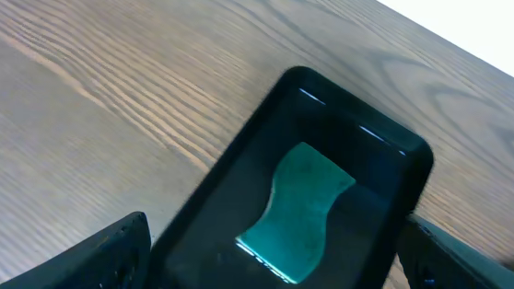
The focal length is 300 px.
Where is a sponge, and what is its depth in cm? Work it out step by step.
Location: (284, 239)
Edge pixels: (268, 267), (329, 159)
Apparent span = sqrt((329 - 268)**2 + (267 - 159)**2) = 124 px
Physical span ~ 11.6 cm
Distance = focal length * physical span / apparent span = 300 * 11.6 / 124 = 28.1 cm
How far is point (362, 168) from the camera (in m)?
0.337
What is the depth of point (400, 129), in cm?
32.3
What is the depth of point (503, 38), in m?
0.389
